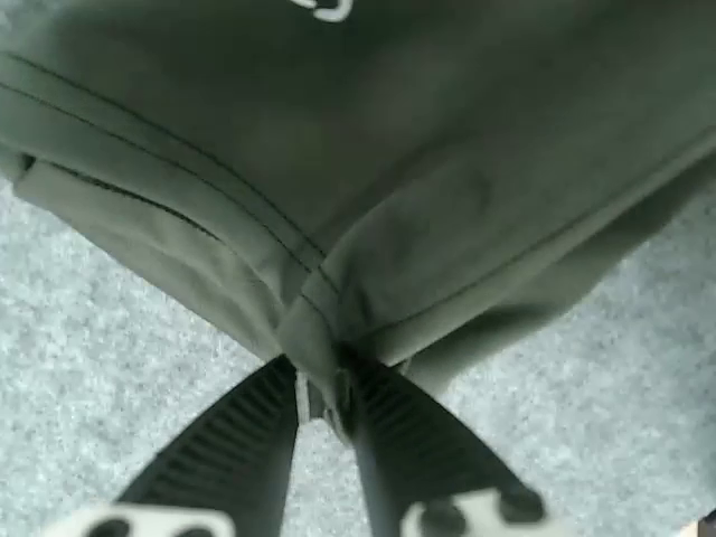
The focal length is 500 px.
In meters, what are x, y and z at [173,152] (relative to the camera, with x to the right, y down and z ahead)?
(-0.047, -0.030, 0.131)

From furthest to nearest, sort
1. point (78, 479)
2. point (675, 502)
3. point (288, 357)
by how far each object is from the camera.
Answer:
point (675, 502)
point (78, 479)
point (288, 357)

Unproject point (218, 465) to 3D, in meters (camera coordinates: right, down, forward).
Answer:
(-0.024, 0.034, 0.088)

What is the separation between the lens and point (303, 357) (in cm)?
12.3

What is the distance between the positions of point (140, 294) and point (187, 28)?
8.1cm

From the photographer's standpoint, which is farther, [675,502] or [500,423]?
[675,502]

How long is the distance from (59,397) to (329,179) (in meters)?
0.124

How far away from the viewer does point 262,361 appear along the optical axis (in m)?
0.173

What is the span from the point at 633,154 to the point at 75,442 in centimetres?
20.5

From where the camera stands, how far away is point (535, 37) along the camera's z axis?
0.129 meters

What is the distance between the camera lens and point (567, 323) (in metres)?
0.177

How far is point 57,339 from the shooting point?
0.166 m

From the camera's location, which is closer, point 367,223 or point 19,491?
point 367,223

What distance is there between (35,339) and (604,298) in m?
0.191

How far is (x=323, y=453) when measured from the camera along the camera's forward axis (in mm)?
194

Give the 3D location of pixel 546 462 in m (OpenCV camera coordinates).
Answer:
(0.076, 0.077, 0.202)

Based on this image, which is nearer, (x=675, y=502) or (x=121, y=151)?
(x=121, y=151)

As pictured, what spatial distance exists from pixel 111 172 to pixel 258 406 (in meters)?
0.072

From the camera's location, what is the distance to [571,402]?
0.627 feet

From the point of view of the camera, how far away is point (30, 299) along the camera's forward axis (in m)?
0.160

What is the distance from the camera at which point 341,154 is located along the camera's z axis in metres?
0.136

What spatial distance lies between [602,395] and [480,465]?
0.127 metres

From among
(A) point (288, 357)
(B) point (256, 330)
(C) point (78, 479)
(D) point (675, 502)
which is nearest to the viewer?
(A) point (288, 357)
